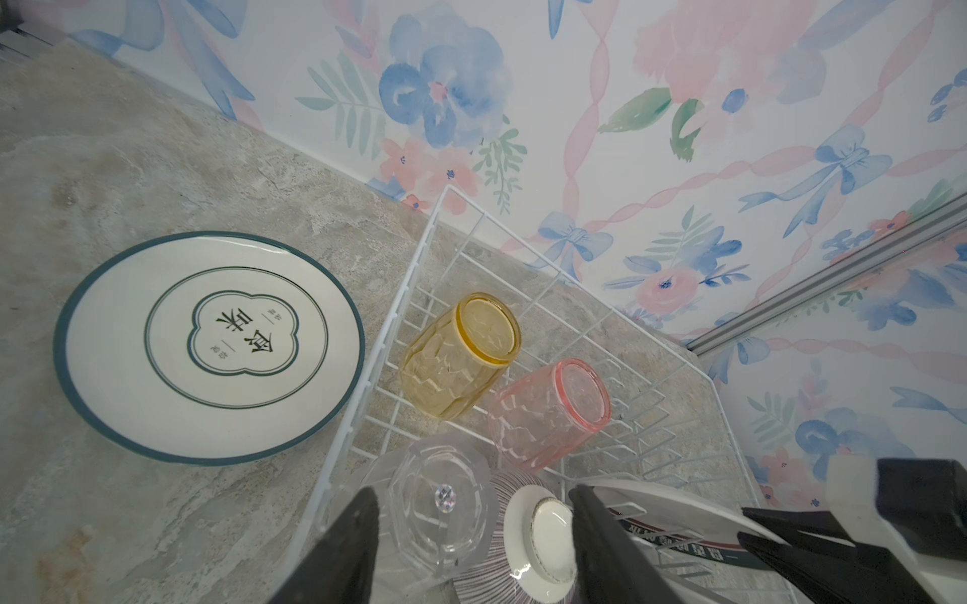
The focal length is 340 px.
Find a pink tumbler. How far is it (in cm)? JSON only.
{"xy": [543, 418], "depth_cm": 29.3}
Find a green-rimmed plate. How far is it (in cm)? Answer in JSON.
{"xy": [208, 348], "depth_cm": 24.6}
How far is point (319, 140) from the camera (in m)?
0.43
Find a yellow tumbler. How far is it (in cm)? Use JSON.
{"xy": [460, 360], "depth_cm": 25.8}
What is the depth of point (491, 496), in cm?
20.2
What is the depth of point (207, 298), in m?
0.26
